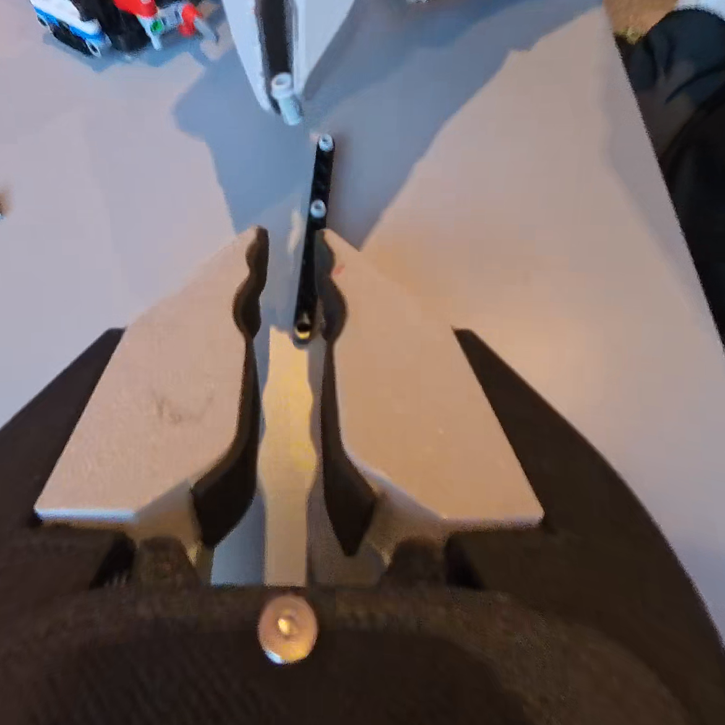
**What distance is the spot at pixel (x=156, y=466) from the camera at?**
7.0 centimetres

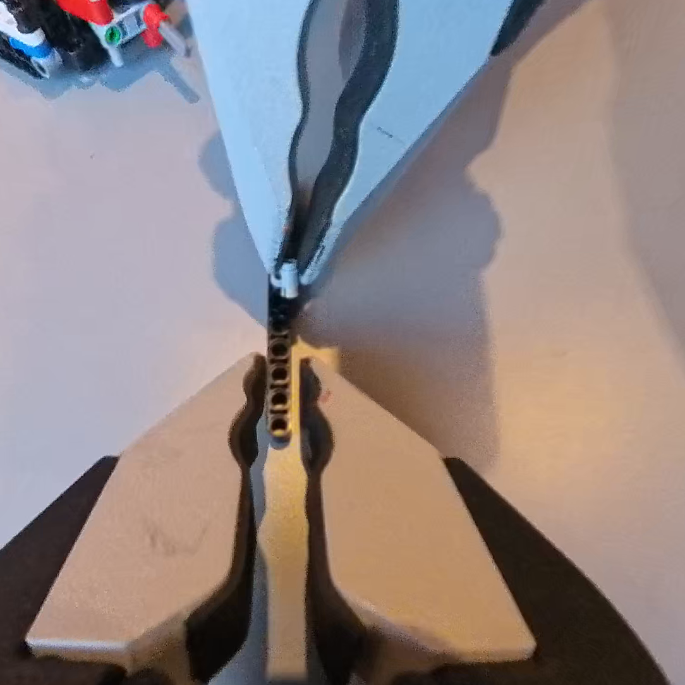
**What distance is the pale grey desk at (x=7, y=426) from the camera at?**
14.5 centimetres

